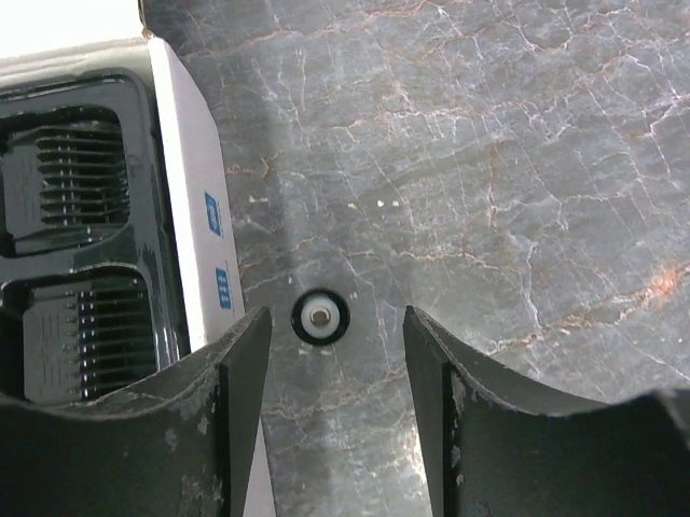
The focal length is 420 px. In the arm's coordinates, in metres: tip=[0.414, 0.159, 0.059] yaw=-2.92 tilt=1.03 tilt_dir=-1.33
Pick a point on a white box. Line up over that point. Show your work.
White box: at (51, 38)
Going straight down, the gripper lands at: (341, 321)
Gap right in the image: about -0.100 m
Gap up in the image: about 0.097 m
Image right, in the arm's axes = (cos(yaw), sin(yaw)) = (cos(-2.92), sin(-2.92)) = (-0.976, -0.220)
Image up, in the arm's axes = (-sin(yaw), cos(yaw)) = (0.220, -0.976)
Move = gap right * image right + gap up * image up = -0.100 * (-0.976, -0.220) + 0.097 * (0.220, -0.976) = (0.119, -0.073) m
New position = tip + move = (0.414, 0.159) + (0.119, -0.073) = (0.533, 0.086) m
Distance to move = sqrt(0.119^2 + (-0.073)^2) = 0.140 m
Lined up before moving (within 0.02 m)? 0.140 >= 0.02, so no
